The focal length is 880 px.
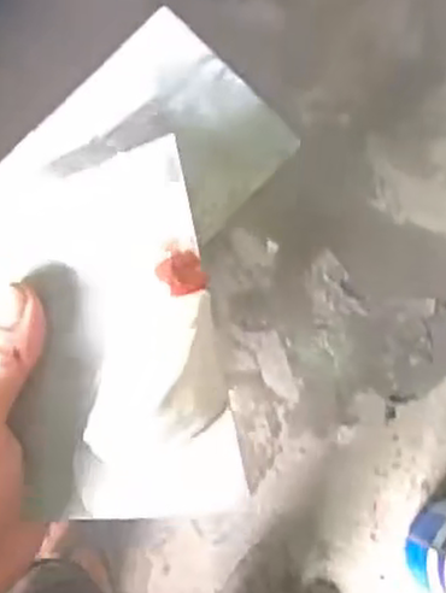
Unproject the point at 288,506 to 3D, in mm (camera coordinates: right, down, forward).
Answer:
(106, 340, 1392)

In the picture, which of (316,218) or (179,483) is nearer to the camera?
(179,483)

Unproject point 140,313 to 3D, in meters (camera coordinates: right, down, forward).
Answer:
(-0.031, 0.007, 0.330)

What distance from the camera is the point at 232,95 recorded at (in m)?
0.382

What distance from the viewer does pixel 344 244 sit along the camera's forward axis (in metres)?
1.459

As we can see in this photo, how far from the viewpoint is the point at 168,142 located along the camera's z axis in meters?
0.324

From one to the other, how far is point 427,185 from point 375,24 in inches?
10.94

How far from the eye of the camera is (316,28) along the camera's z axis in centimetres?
146.7

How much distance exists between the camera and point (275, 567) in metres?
1.368

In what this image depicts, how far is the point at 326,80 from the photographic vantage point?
1.470 m

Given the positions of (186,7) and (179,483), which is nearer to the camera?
(179,483)

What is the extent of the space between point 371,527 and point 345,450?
134 mm

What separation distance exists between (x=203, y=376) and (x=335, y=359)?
44.17 inches

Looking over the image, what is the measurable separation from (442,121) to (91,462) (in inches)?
51.01

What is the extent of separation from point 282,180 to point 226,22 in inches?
11.33

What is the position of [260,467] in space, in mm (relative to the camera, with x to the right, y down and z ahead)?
(62, 277, 1402)

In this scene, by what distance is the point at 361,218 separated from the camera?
1.460m

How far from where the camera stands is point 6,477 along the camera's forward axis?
32.3 cm

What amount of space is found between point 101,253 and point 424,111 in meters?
1.261

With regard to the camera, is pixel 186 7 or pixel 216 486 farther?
pixel 186 7

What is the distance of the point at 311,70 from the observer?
146.7cm
